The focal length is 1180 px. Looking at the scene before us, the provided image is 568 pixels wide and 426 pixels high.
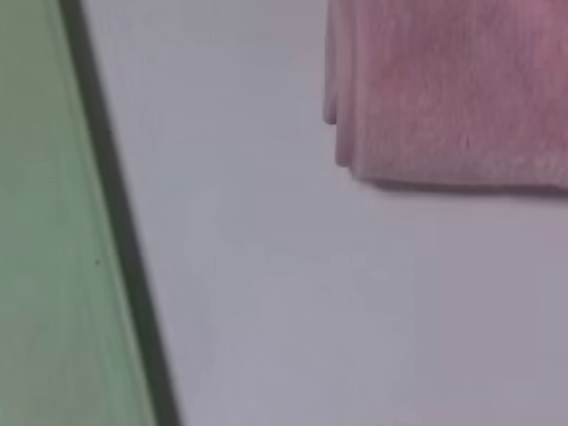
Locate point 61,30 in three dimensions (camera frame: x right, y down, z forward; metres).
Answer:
(-0.075, -0.062, 0.395)

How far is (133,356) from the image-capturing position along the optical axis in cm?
35.9

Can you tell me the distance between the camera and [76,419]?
0.35m

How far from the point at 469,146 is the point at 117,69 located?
0.406ft

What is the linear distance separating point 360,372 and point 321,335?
0.02m

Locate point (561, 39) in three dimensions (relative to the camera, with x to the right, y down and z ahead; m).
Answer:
(0.079, -0.050, 0.352)

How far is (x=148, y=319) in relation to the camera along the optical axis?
367 millimetres

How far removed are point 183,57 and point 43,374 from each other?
4.59 inches

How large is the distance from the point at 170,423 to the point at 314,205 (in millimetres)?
82

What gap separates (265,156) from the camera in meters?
0.38

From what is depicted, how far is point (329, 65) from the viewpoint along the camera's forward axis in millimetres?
378

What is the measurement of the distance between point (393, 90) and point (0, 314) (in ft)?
0.46

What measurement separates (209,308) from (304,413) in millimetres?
44

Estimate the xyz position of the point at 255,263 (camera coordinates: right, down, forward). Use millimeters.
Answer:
(-9, 16, 371)

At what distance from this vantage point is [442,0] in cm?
35.5

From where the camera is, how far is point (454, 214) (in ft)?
1.22

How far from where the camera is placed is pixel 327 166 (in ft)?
1.25

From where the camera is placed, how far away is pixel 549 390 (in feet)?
1.15
